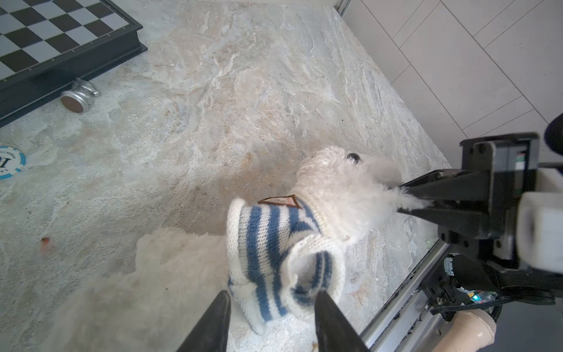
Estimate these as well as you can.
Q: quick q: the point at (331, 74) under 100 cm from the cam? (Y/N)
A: Y
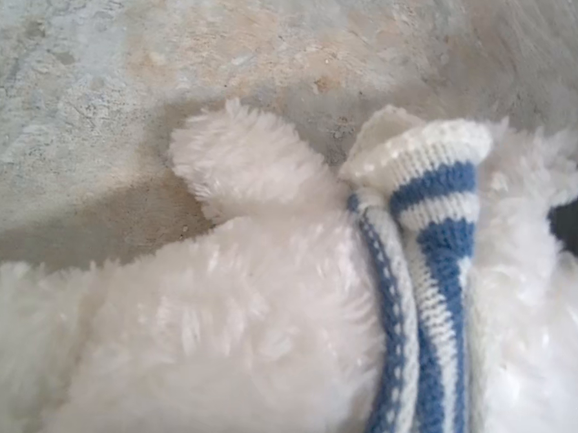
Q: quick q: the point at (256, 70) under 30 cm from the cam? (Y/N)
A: Y
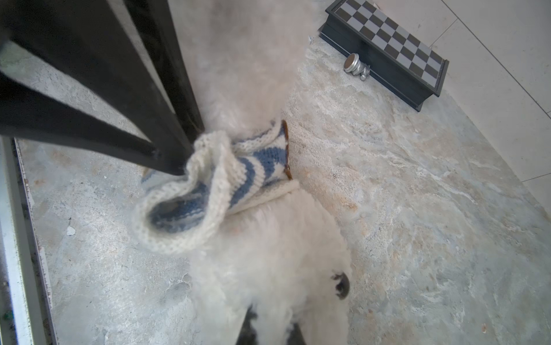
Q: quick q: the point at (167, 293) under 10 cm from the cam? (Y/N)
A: N
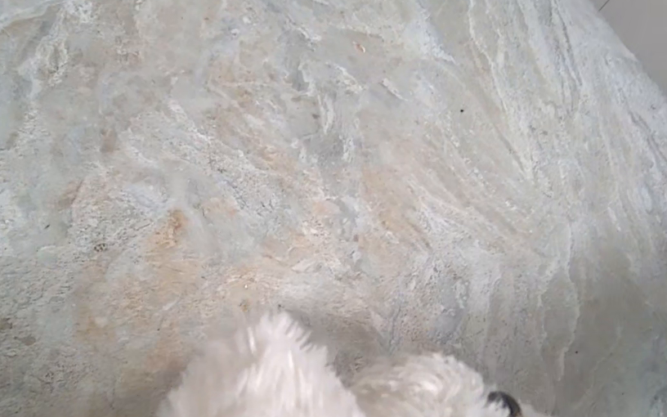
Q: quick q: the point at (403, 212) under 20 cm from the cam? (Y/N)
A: N
